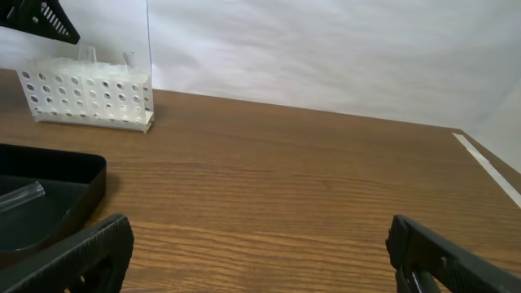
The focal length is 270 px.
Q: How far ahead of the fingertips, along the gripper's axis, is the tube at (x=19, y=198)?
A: 12.7 centimeters
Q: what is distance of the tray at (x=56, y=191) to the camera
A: 31.1 centimeters
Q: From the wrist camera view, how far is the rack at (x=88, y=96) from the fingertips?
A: 43.1 centimeters
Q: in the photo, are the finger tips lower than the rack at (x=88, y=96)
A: yes
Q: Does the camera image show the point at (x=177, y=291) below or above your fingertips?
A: below
